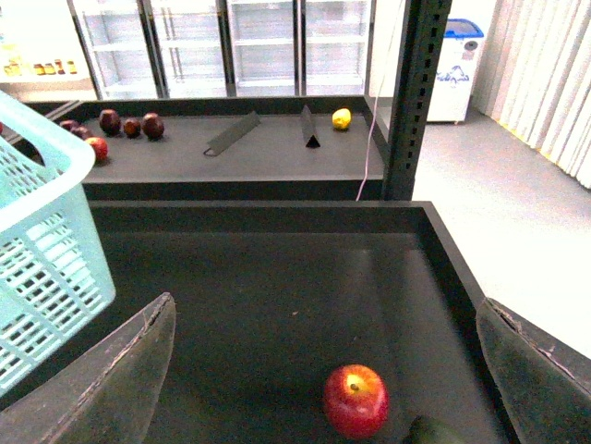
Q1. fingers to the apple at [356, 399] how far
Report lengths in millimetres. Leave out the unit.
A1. 390

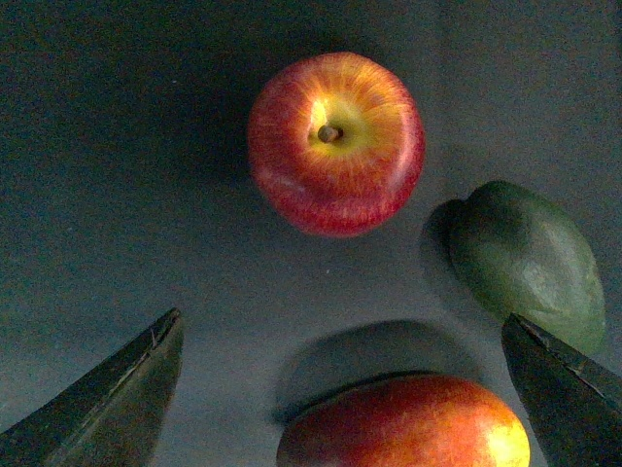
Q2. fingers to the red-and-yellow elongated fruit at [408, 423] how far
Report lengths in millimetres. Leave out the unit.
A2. 103

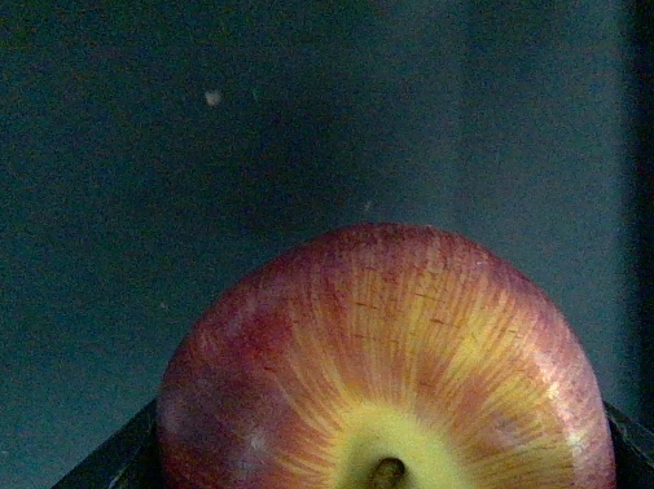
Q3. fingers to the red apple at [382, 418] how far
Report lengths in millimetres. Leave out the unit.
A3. 32

